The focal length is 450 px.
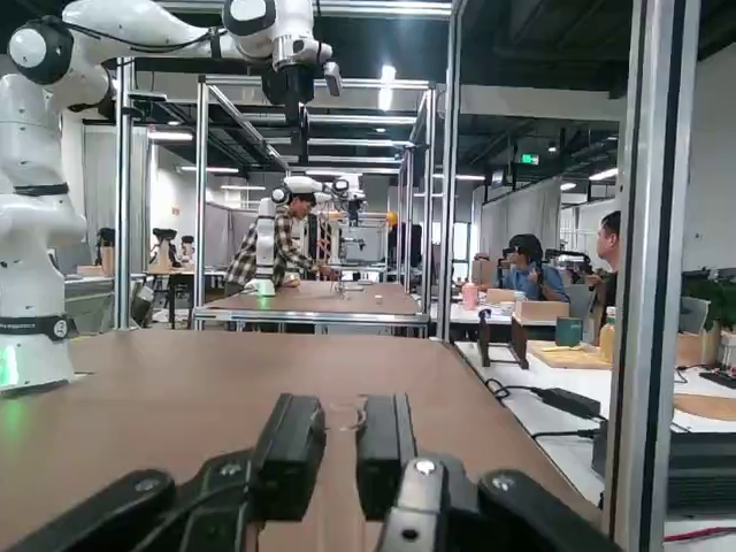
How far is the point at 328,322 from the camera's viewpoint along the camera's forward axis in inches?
90.90

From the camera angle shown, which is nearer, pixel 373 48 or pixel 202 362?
pixel 202 362

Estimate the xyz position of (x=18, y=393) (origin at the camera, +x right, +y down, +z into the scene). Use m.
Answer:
(-0.718, 0.231, 0.897)

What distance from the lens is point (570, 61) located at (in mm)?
4613

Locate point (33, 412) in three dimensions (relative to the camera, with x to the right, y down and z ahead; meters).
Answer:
(-0.611, 0.239, 0.798)

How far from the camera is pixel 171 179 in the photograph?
20.712 ft

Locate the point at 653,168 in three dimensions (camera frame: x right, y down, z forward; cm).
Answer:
(25.7, -10.2, 40.2)

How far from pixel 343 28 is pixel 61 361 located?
12.526ft

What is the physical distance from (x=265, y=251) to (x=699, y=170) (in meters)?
4.035

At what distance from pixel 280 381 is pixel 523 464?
0.587 m

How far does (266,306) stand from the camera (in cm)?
249.0

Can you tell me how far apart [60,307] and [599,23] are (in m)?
4.805

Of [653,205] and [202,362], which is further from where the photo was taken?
[202,362]

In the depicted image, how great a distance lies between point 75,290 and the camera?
4.103m

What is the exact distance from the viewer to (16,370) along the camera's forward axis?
2.930 ft

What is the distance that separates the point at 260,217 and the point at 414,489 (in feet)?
9.628

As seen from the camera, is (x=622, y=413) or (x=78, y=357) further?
(x=78, y=357)

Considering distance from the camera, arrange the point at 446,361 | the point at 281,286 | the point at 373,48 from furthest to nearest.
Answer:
the point at 373,48
the point at 281,286
the point at 446,361

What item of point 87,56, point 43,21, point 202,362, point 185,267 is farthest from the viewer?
point 185,267

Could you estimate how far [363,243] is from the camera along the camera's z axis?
585.3cm

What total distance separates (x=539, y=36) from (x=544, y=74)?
2.517 feet

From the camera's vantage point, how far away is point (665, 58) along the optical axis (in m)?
0.400

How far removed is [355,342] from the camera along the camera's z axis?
1.550m
